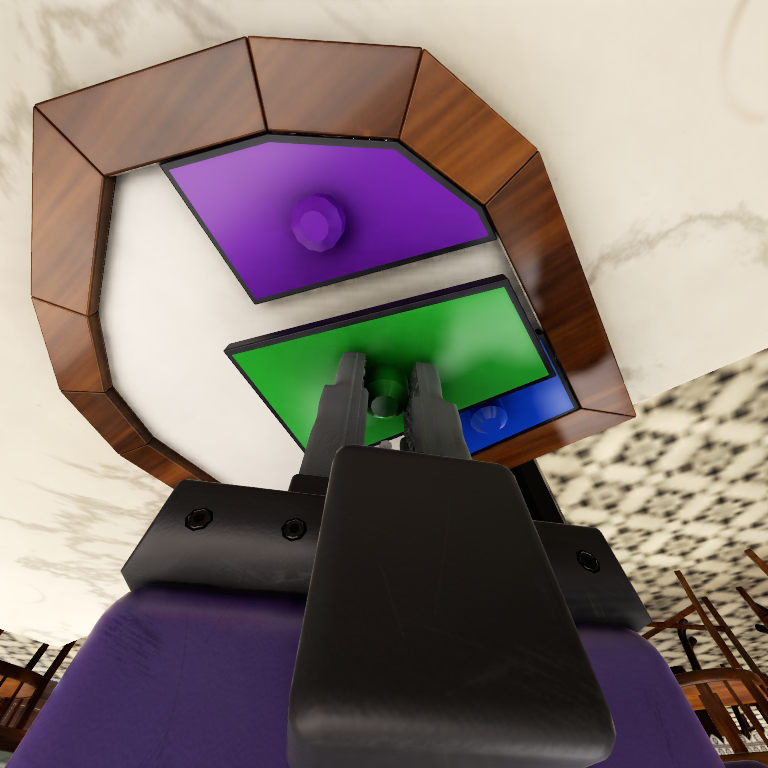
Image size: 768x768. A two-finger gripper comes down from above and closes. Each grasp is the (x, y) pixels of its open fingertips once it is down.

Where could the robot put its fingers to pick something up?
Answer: [[285, 174], [352, 261]]

